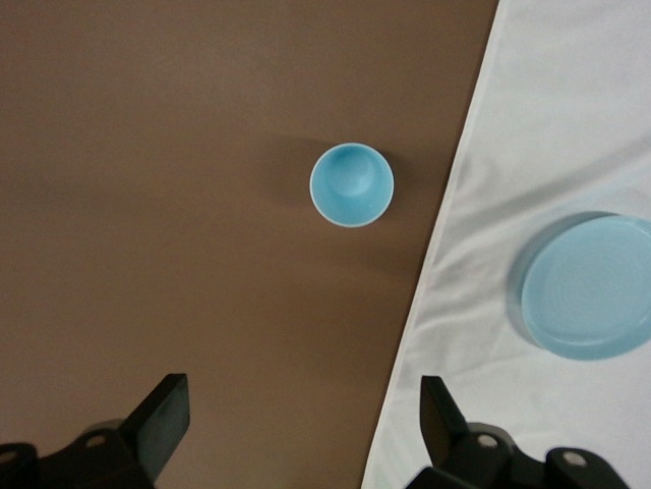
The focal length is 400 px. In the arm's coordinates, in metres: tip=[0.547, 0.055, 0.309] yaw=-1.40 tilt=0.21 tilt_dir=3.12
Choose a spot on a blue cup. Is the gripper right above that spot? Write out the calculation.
Blue cup: pixel (351, 180)
Spot straight below the gripper: (330, 226)
Error right in the image ≈ 0.025 m
Error up in the image ≈ 0.055 m
Image right, in the arm's axes = (cos(yaw), sin(yaw)) = (cos(-1.40), sin(-1.40)) = (0.170, -0.985)
Image up, in the arm's axes = (-sin(yaw), cos(yaw)) = (0.985, 0.170)
Move = error right × image right + error up × image up = 0.025 × (0.170, -0.985) + 0.055 × (0.985, 0.170) = (0.058, -0.015) m
Target = tip + move = (0.547, 0.055) + (0.058, -0.015) = (0.605, 0.040) m
Length of the move = √(0.058² + (-0.015)²) = 0.060 m
Lined up (within 0.02 m)? 0.060 ≥ 0.02, so no
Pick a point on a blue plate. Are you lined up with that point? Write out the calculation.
Blue plate: pixel (586, 285)
Spot straight below the gripper: (330, 226)
Error right in the image ≈ 0.307 m
Error up in the image ≈ -0.076 m
Image right, in the arm's axes = (cos(yaw), sin(yaw)) = (cos(-1.40), sin(-1.40)) = (0.170, -0.985)
Image up, in the arm's axes = (-sin(yaw), cos(yaw)) = (0.985, 0.170)
Move = error right × image right + error up × image up = 0.307 × (0.170, -0.985) + (-0.076) × (0.985, 0.170) = (-0.023, -0.315) m
Target = tip + move = (0.547, 0.055) + (-0.023, -0.315) = (0.524, -0.260) m
Length of the move = √((-0.023)² + (-0.315)²) = 0.316 m
Lined up (within 0.02 m)? 0.316 ≥ 0.02, so no
